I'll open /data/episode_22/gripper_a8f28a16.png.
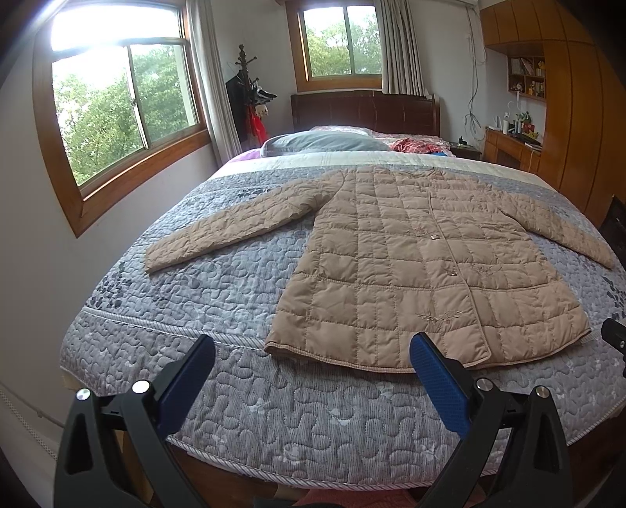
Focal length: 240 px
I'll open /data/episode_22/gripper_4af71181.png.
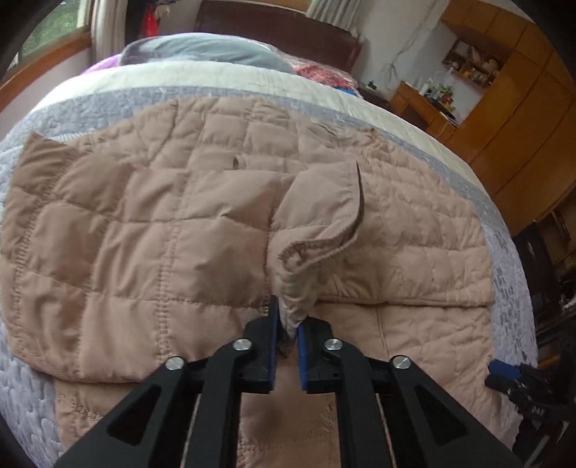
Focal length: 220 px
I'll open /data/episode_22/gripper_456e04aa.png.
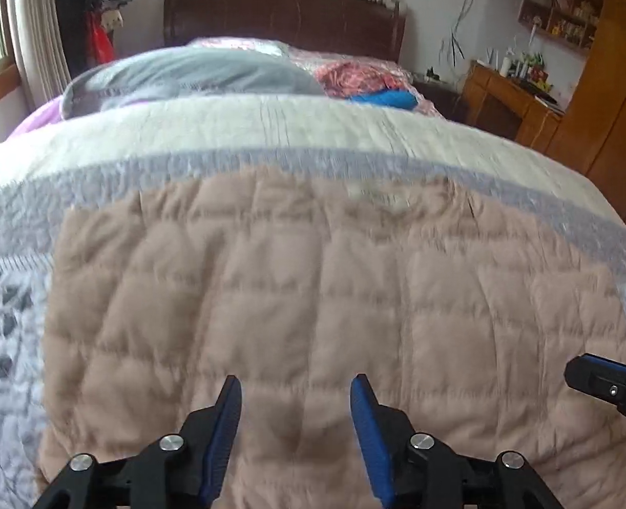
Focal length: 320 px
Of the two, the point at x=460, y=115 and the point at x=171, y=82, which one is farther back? The point at x=460, y=115.
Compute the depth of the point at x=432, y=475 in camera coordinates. 5.7 centimeters.
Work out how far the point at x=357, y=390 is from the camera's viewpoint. 10.5 centimeters.
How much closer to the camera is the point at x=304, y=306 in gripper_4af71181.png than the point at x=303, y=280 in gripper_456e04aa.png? 9.4 centimeters.
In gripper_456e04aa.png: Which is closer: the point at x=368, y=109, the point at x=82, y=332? The point at x=82, y=332.
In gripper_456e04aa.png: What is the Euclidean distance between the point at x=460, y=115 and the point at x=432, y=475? 283.3 centimeters.
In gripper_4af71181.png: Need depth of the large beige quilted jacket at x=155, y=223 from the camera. 12.1 centimeters.
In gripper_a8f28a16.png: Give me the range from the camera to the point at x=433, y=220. 40.7 centimeters.
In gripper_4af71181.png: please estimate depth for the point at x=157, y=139 15.6 centimeters.
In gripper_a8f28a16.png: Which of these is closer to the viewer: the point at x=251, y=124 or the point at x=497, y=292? The point at x=497, y=292.
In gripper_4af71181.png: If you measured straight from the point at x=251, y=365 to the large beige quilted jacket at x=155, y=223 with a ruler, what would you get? 10.4 centimeters.
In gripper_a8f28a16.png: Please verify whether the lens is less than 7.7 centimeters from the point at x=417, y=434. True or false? False.
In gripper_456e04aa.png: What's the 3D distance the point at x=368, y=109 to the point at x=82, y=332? 49.0 centimeters.
